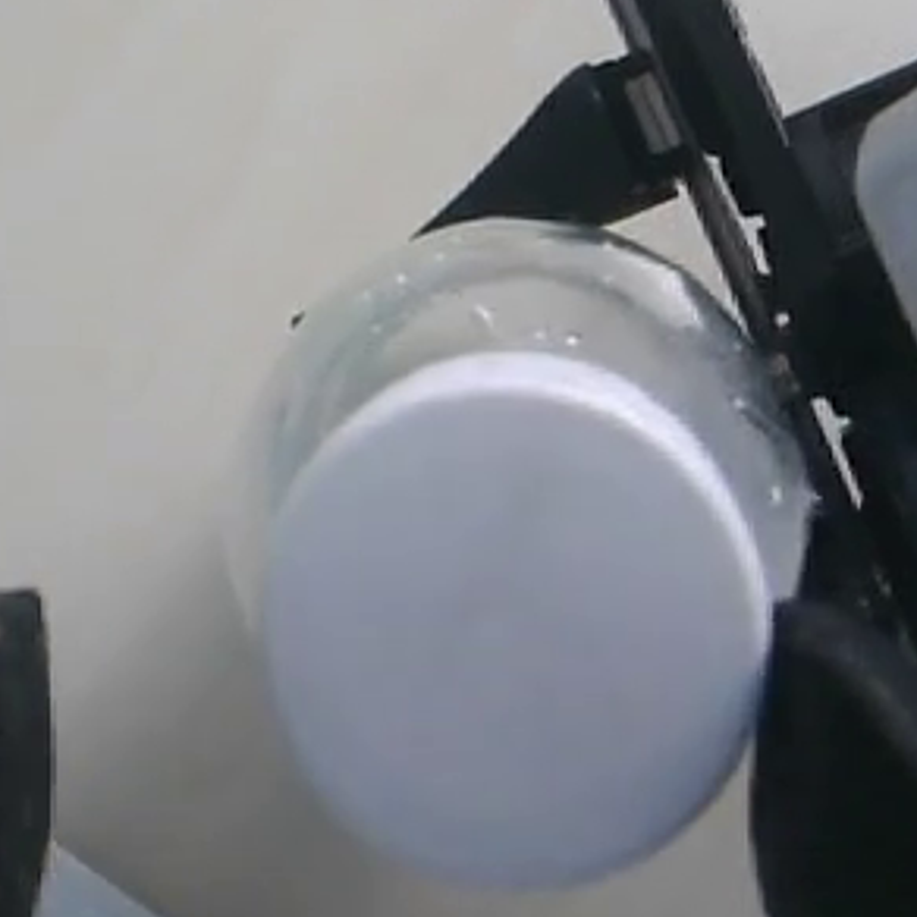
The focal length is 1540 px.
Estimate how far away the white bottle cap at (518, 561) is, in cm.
11.5
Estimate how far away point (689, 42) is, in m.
0.245
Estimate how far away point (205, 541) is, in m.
0.332
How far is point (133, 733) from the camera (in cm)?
32.0
